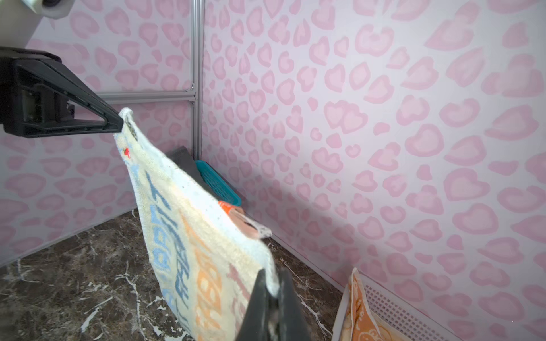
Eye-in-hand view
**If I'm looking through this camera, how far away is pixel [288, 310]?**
67 millimetres

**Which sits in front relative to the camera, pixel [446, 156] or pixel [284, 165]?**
pixel [446, 156]

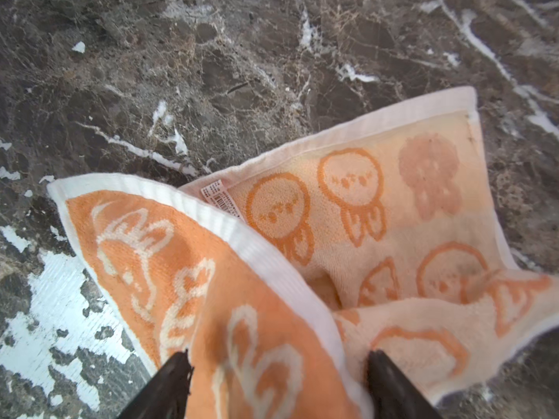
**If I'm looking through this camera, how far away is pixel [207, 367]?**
114 millimetres

